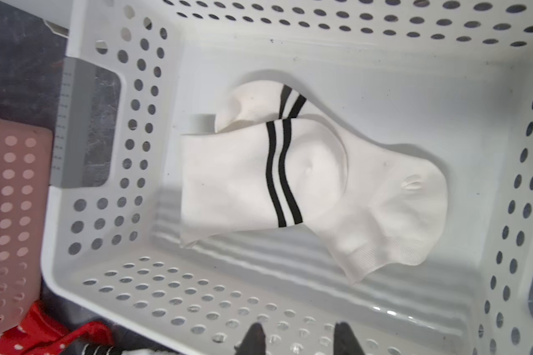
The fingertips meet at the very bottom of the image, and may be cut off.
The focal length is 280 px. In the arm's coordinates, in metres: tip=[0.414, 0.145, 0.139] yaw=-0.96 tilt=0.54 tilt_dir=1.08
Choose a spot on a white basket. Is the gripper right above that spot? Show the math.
White basket: at (434, 97)
Where the gripper would land: (337, 260)
Gap right in the picture ≈ 0.064 m
Gap up in the picture ≈ 0.107 m
Picture right, in the arm's axes = (cos(yaw), sin(yaw)) = (cos(-0.96), sin(-0.96)) = (0.574, -0.819)
Picture up, in the arm's axes = (-sin(yaw), cos(yaw)) = (0.819, 0.574)
Move = gap right × picture right + gap up × picture up = 0.064 × (0.574, -0.819) + 0.107 × (0.819, 0.574) = (0.124, 0.009) m
Goal = tip + move = (0.414, 0.145) + (0.124, 0.009) = (0.538, 0.154) m
Distance to move = √(0.124² + 0.009²) = 0.124 m
Lined up (within 0.02 m)? 0.124 ≥ 0.02, so no
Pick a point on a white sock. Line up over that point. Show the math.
White sock: at (265, 174)
Where the gripper would land: (337, 260)
Gap right in the picture ≈ -0.055 m
Gap up in the picture ≈ 0.058 m
Picture right, in the arm's axes = (cos(yaw), sin(yaw)) = (cos(-0.96), sin(-0.96)) = (0.574, -0.819)
Picture up, in the arm's axes = (-sin(yaw), cos(yaw)) = (0.819, 0.574)
Move = gap right × picture right + gap up × picture up = -0.055 × (0.574, -0.819) + 0.058 × (0.819, 0.574) = (0.016, 0.078) m
Goal = tip + move = (0.414, 0.145) + (0.016, 0.078) = (0.430, 0.223) m
Distance to move = √(0.016² + 0.078²) = 0.080 m
Already lined up (within 0.02 m)? 0.080 ≥ 0.02, so no
